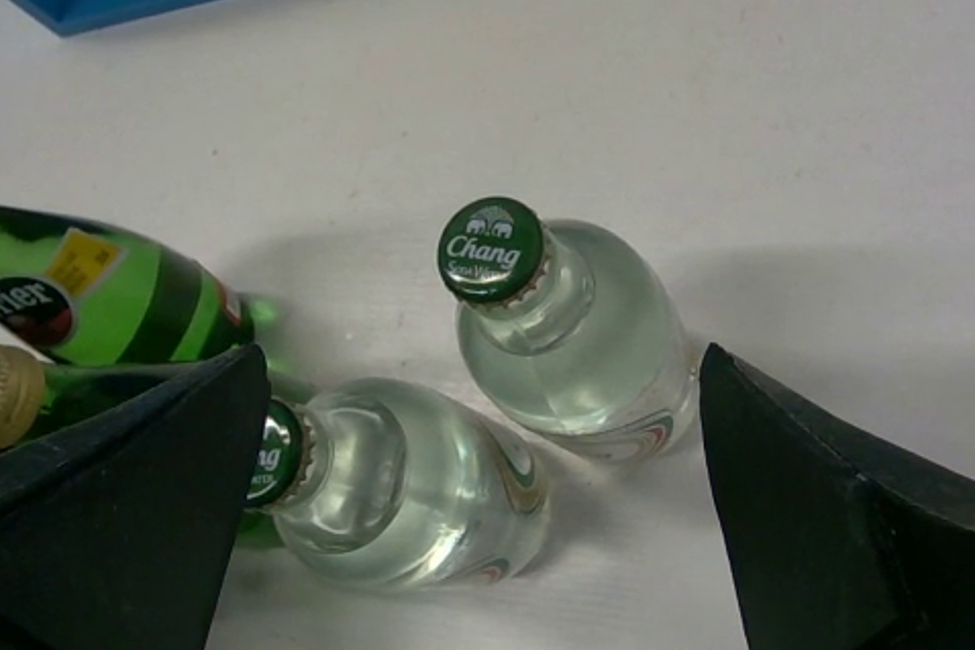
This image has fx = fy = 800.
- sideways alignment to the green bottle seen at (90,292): Left: 6.1 inches.
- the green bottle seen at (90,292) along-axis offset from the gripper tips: 4.2 inches.
